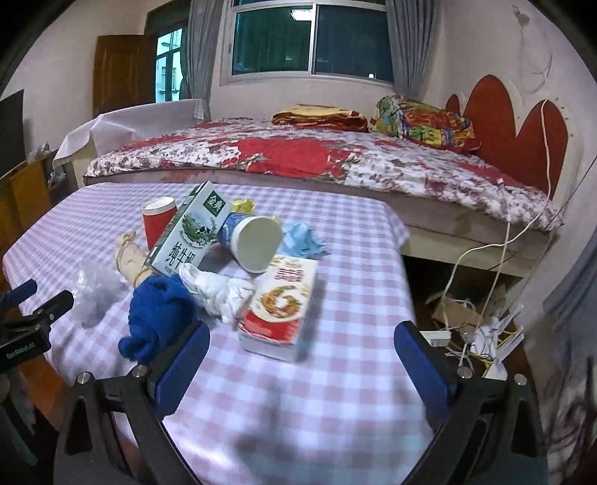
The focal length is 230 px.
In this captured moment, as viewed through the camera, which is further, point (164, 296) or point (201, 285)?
point (201, 285)

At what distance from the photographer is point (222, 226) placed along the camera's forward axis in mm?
286

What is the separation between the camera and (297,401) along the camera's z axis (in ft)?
0.53

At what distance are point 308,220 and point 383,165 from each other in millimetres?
261

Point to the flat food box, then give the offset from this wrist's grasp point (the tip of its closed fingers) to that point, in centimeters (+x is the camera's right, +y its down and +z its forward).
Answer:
(284, 306), offset (-1.6, 0.7, 7.0)

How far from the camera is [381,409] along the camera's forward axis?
0.496 feet

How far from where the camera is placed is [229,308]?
0.679 ft

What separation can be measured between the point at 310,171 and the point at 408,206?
25.8 cm

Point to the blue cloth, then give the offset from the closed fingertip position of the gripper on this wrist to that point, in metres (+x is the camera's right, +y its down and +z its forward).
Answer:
(159,317), offset (-0.127, 0.017, 0.041)

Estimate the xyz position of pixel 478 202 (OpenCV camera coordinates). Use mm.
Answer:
(464, -143, 456)

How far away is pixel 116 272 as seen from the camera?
0.898 feet

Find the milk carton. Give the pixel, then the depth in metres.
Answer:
(190, 231), 0.245 metres

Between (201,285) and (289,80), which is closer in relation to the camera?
(201,285)

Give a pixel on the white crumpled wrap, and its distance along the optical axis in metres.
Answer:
(220, 291), 0.211 metres

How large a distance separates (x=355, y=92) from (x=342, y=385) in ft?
7.15

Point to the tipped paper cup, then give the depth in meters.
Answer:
(254, 243), 0.263 meters

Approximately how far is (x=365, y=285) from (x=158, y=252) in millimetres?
242

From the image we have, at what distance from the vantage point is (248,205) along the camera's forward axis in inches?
13.32

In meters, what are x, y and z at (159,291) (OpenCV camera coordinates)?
(-0.137, 0.033, 0.190)

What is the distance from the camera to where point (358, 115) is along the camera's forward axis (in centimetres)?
94.3

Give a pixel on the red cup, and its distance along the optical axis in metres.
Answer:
(159, 220), 0.266 metres

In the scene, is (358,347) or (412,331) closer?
(412,331)

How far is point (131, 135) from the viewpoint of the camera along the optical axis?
876 mm
